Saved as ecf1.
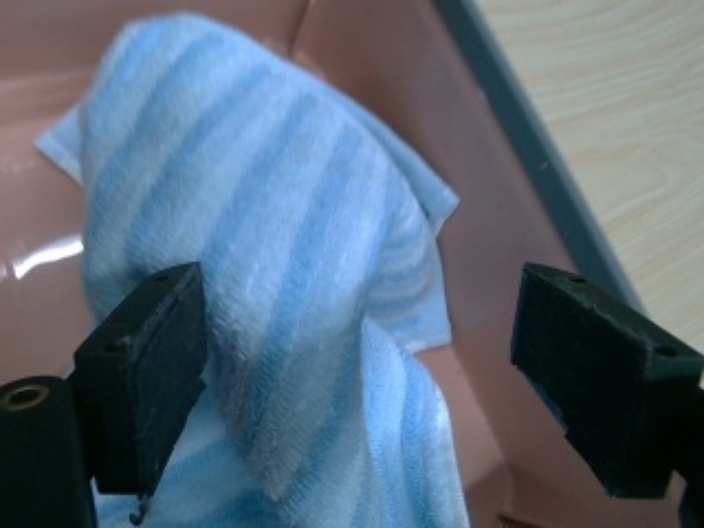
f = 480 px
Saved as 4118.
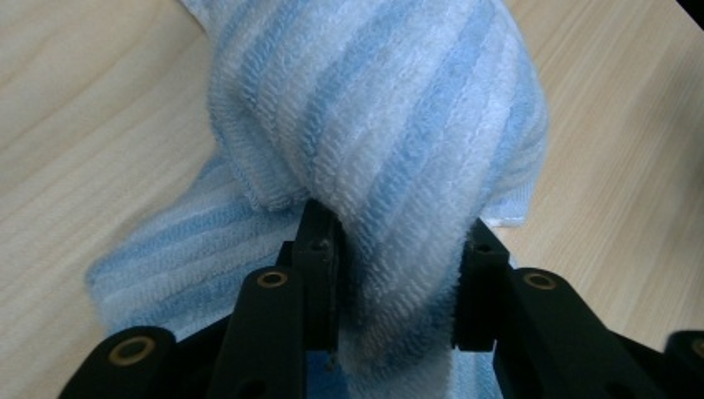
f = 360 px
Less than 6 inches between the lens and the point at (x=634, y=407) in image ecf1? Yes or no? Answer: Yes.
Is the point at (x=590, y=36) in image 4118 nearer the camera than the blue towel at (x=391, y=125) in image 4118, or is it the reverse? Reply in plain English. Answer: The blue towel at (x=391, y=125) in image 4118 is closer to the camera.
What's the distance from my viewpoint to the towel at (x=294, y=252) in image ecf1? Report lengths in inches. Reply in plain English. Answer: It's 5.1 inches away.
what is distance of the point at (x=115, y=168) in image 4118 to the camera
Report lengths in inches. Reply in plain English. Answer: Somewhere near 5.1 inches.
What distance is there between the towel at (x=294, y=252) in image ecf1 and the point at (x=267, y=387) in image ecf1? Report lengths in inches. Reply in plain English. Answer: The distance is about 1.4 inches.
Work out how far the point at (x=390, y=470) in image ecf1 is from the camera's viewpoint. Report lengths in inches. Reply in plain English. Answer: Looks like 5.8 inches.
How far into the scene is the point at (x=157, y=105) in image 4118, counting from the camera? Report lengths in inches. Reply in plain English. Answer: 5.4 inches.
